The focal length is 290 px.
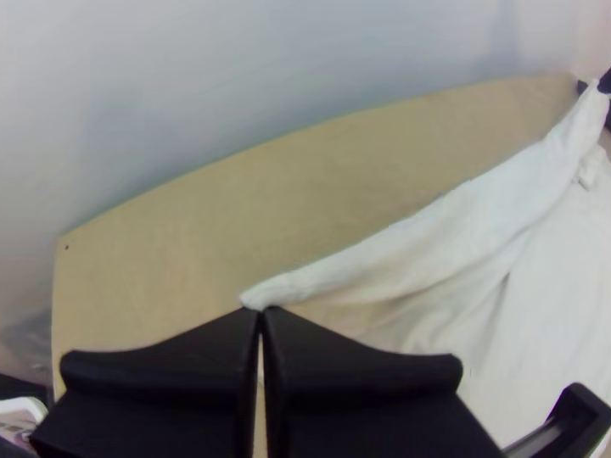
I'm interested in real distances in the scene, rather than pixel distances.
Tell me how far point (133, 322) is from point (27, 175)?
0.244m

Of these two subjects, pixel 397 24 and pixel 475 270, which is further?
pixel 397 24

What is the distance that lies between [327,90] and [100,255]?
0.364 metres

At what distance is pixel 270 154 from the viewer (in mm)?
342

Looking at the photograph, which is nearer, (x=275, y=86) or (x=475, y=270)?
(x=475, y=270)

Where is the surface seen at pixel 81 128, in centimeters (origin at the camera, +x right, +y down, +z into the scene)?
(-25.0, -11.9, 24.6)

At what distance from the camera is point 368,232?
272 mm

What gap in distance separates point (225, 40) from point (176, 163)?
0.556 feet

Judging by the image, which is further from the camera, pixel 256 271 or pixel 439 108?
pixel 439 108

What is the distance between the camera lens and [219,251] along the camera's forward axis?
27.7cm

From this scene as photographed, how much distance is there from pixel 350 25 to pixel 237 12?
0.145 m

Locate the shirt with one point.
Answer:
(416,245)

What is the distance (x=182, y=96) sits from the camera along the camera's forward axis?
287 mm

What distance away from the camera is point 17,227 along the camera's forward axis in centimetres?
27.4

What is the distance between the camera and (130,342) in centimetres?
23.0

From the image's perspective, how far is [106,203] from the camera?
1.087ft

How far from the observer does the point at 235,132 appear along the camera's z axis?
13.94 inches

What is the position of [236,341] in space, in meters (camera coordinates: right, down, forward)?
(-0.015, 0.026, 0.062)
